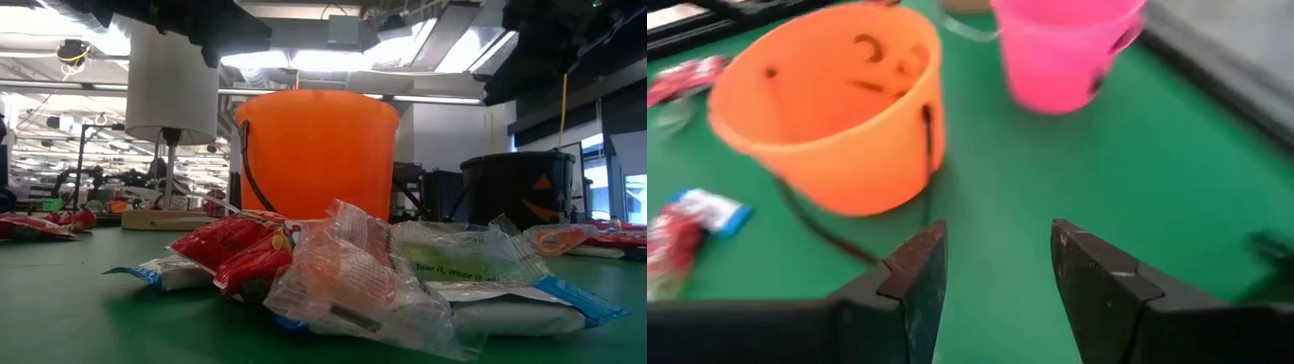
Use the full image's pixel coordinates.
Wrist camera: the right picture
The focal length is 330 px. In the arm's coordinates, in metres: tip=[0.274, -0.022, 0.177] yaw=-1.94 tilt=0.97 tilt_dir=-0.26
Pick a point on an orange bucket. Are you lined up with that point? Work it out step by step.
Orange bucket: pixel (834, 121)
Going straight down, the gripper lands at: (1019, 333)
Error right in the picture ≈ -0.190 m
Error up in the picture ≈ 0.218 m
Picture right, in the arm's axes = (cos(yaw), sin(yaw)) = (cos(-1.94), sin(-1.94)) = (-0.361, -0.933)
Picture up, in the arm's axes = (-sin(yaw), cos(yaw)) = (0.933, -0.361)
Move = error right × picture right + error up × picture up = -0.190 × (-0.361, -0.933) + 0.218 × (0.933, -0.361) = (0.272, 0.099) m
Goal = tip + move = (0.274, -0.022) + (0.272, 0.099) = (0.546, 0.077) m
Distance to move = √(0.272² + 0.099²) = 0.289 m
Lined up (within 0.02 m)? 0.289 ≥ 0.02, so no
